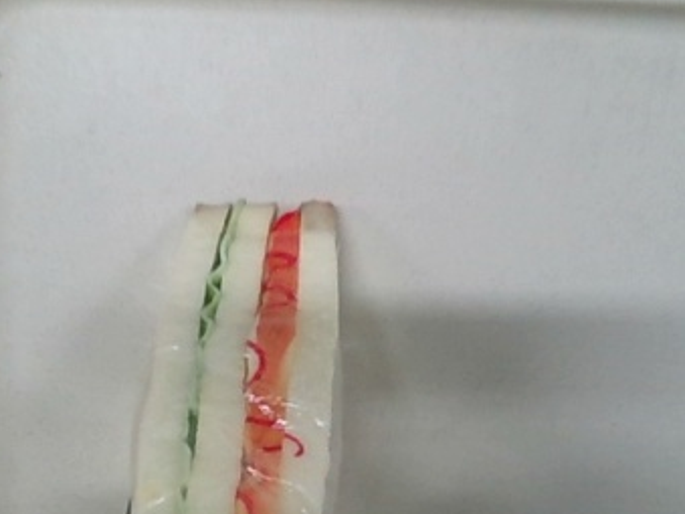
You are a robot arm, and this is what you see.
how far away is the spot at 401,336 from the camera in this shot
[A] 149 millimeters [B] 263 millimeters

B

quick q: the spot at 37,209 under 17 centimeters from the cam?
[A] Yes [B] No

B

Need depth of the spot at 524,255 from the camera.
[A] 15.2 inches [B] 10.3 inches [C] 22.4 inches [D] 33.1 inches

B

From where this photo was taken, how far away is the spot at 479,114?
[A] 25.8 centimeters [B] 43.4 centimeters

A

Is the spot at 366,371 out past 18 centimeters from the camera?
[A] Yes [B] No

A

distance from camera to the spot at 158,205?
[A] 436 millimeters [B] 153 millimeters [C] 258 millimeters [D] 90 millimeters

C

